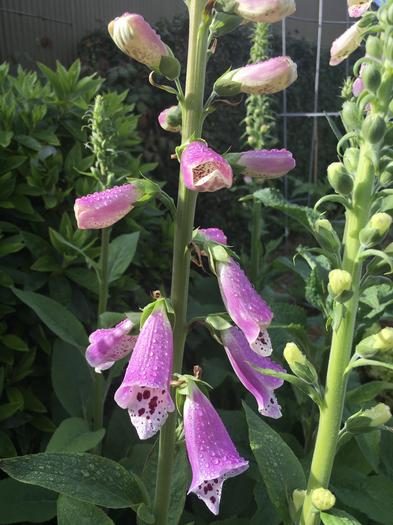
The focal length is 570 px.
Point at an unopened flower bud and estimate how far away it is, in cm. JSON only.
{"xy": [300, 364], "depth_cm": 22.2}
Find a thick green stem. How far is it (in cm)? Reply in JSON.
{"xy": [100, 310], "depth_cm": 33.1}
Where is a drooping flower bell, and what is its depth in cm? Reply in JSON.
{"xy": [149, 375], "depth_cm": 19.4}
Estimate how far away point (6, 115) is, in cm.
34.5
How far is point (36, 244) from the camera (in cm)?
34.7
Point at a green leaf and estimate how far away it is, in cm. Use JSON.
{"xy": [72, 380], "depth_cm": 34.3}
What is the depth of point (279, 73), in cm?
20.6
